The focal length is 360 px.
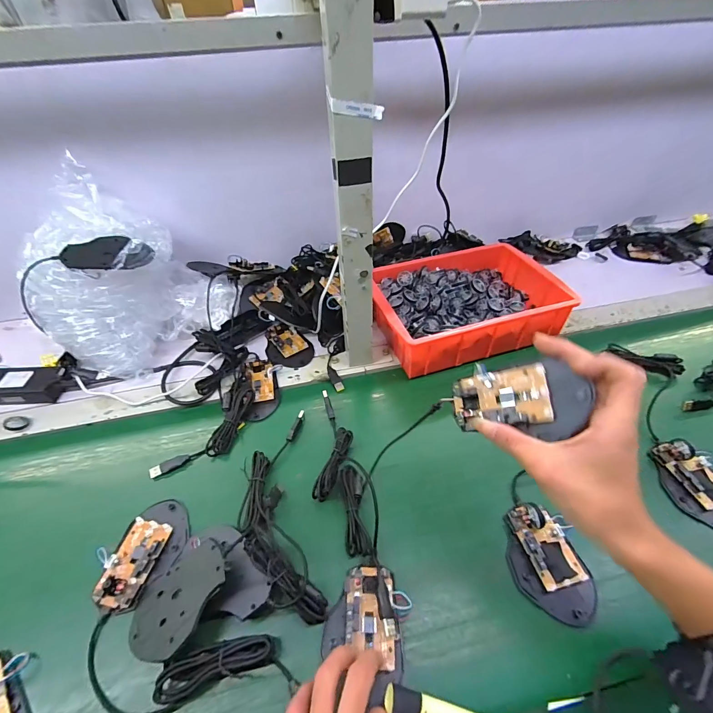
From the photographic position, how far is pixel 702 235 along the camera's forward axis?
2.615ft

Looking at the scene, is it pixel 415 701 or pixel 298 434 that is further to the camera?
pixel 298 434

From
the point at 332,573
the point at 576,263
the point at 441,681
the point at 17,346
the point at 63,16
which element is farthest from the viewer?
the point at 63,16

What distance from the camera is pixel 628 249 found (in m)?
0.79

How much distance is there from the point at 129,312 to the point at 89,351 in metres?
0.08

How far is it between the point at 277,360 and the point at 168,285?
0.21 m

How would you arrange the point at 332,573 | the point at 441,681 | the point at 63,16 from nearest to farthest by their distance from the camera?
the point at 441,681
the point at 332,573
the point at 63,16

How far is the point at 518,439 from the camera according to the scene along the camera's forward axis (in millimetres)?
279

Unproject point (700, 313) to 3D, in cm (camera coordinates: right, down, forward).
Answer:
(61.9, -7.8, 64.2)

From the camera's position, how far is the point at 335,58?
0.29m

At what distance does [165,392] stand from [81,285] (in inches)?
7.11

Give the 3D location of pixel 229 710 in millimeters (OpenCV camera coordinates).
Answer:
(-108, 302, 304)

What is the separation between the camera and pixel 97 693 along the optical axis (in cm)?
31.2

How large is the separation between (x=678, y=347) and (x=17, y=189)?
1296 mm

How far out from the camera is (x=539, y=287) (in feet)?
2.00

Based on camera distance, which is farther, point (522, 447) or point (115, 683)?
point (115, 683)

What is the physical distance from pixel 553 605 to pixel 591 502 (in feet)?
0.55

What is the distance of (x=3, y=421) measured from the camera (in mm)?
496

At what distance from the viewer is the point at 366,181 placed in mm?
368

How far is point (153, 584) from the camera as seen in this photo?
35.9cm

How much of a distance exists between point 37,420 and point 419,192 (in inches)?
28.57

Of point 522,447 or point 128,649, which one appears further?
point 128,649

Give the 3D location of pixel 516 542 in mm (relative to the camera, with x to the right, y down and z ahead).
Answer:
(172, 199, 382)
